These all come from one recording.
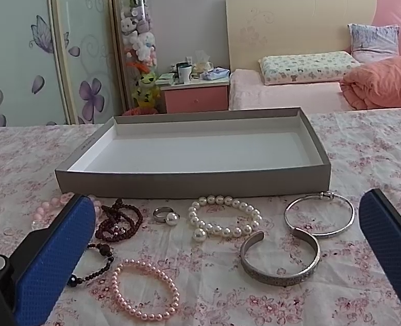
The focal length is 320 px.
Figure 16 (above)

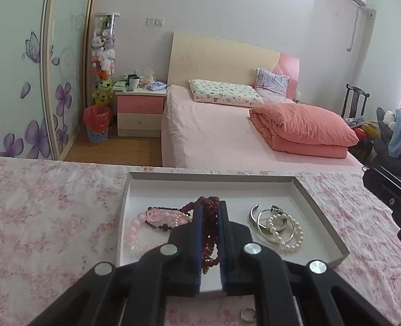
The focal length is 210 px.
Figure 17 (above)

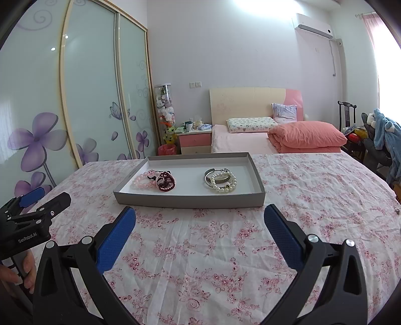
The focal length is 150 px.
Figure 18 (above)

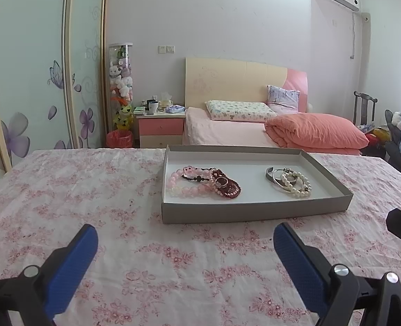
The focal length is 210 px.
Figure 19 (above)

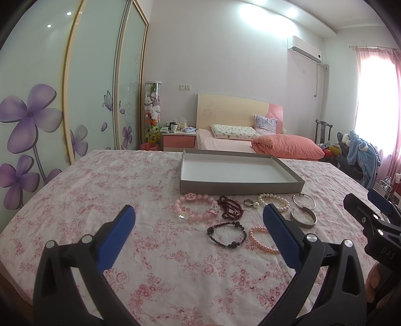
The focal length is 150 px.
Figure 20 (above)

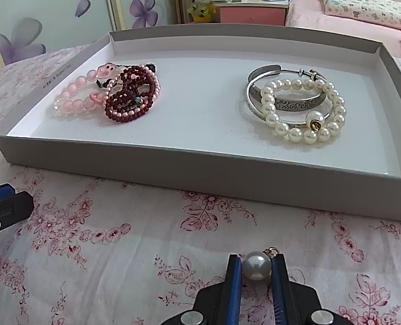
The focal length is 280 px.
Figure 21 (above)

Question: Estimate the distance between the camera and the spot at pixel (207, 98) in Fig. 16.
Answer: Depth: 211.0cm.

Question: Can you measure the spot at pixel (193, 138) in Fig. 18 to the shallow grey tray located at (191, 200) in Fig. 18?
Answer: Approximately 183.7cm.

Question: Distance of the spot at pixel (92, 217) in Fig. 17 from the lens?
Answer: Its depth is about 28.9cm.

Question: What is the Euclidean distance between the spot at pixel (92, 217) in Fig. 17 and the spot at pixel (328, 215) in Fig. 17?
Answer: Best guess: 43.6cm.

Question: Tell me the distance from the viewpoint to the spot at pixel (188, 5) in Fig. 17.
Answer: The camera is 166.4cm from the spot at pixel (188, 5) in Fig. 17.

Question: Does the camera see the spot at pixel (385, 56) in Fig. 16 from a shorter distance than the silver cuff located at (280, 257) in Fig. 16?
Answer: Nope.

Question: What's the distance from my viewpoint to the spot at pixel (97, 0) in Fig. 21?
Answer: I'd estimate 123.7cm.

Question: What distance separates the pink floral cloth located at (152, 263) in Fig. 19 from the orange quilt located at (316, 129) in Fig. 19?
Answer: Looks like 133.8cm.

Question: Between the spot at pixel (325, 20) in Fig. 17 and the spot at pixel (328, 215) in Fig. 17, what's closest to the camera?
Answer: Closer: the spot at pixel (328, 215) in Fig. 17

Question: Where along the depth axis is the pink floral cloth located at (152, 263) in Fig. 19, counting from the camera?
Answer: The camera is 21.7cm from the pink floral cloth located at (152, 263) in Fig. 19.

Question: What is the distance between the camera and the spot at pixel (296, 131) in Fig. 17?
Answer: Maybe 115.4cm.

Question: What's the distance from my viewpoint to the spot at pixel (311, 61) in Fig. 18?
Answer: Depth: 166.0cm.

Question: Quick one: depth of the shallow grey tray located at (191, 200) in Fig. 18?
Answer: Close to 28.6cm.

